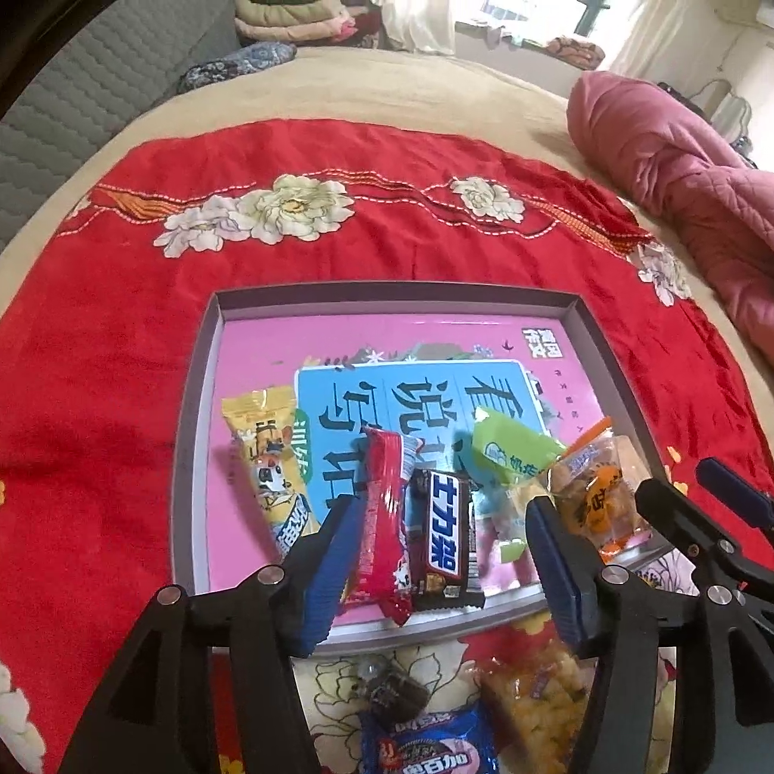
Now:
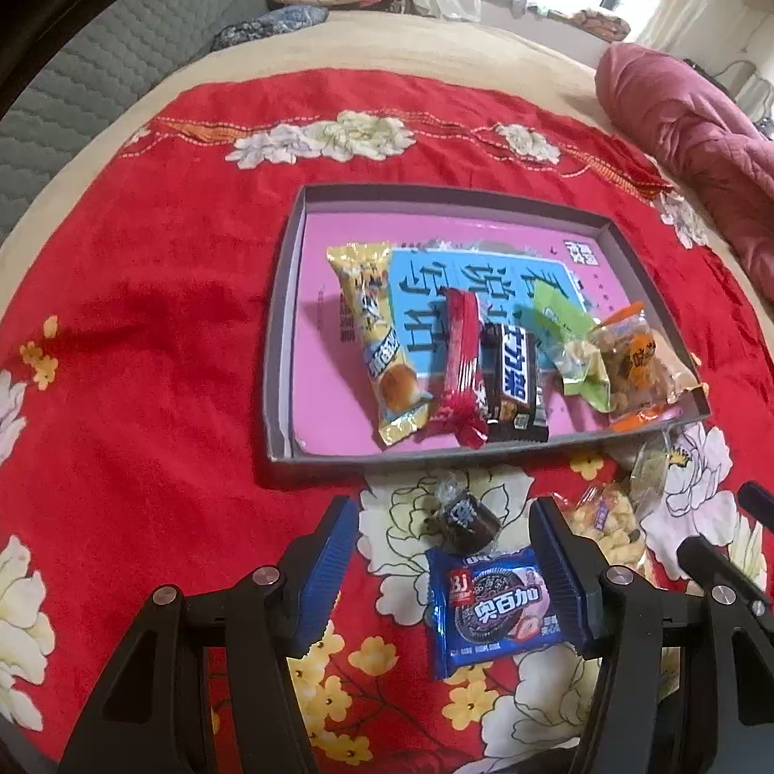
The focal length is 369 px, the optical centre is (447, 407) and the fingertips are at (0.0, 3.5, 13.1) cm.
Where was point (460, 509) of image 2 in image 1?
[381, 691]
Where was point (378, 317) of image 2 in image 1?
[279, 493]
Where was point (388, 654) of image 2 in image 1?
out of view
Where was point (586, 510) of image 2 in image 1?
[523, 679]
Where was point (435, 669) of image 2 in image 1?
out of view
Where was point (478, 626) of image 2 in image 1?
out of view
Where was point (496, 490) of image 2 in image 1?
[425, 659]
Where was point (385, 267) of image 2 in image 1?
[288, 422]
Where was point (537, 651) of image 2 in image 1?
out of view
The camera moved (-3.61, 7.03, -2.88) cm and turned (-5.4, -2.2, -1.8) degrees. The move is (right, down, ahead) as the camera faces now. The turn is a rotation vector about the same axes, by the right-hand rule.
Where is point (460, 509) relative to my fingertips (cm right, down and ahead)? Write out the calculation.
Same point in image 1: (381, 691)
Lens distortion: too large to triangulate
Depth by eye ≈ 17.5 cm
Right of the camera = (x - centre x) · depth / focal length = (460 - 447) · 17.5 / 369 = 0.6 cm
Down from the camera = (y - centre y) · depth / focal length = (509 - 407) · 17.5 / 369 = 4.8 cm
Offset = (right, down, depth) - fingertips = (0.6, 4.8, 17.5) - (0.0, 3.5, 13.1) = (0.6, 1.3, 4.4) cm
Between the fingers? no
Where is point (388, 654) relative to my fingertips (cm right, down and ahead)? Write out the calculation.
Same point in image 1: out of view, so can't triangulate
Depth by eye ≈ 15.0 cm
Right of the camera ≈ -2.9 cm
Down from the camera ≈ 12.1 cm
Offset = (right, down, depth) - fingertips = (-2.9, 12.1, 15.0) - (0.0, 3.5, 13.1) = (-2.9, 8.6, 1.9) cm
Between the fingers? no
